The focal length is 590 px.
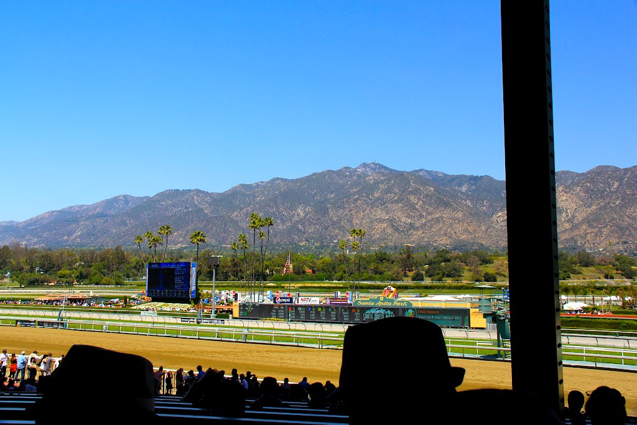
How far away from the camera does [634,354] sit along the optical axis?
798 inches

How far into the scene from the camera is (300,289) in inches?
2908

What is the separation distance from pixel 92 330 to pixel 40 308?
17.8m

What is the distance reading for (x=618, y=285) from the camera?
66.9 m

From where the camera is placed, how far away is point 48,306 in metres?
46.8

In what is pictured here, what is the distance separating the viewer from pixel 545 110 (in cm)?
365

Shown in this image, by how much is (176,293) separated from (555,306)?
126 ft

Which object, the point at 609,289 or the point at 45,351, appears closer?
the point at 45,351

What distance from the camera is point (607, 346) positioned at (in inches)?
841

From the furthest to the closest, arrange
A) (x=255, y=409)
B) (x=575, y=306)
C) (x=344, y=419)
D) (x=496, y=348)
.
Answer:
1. (x=575, y=306)
2. (x=496, y=348)
3. (x=255, y=409)
4. (x=344, y=419)

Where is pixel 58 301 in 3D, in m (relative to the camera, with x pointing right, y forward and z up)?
(-24.13, 54.38, -8.27)

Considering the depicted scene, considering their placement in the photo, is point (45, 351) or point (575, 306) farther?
point (575, 306)

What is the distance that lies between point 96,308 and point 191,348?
78.5 ft

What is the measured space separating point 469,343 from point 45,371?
16.2m

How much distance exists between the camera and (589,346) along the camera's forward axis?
826 inches

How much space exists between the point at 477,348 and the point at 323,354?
18.6 ft

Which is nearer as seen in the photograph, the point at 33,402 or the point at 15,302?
the point at 33,402

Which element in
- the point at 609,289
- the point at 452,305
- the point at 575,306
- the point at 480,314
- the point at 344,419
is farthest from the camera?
the point at 609,289

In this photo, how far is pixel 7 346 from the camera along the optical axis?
23812 millimetres

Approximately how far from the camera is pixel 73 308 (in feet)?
148

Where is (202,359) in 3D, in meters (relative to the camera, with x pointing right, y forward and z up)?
(-4.18, 21.09, -5.31)

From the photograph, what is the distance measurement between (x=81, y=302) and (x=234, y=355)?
131 feet

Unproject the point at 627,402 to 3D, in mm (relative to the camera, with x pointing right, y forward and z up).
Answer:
(7191, 13625, -4418)
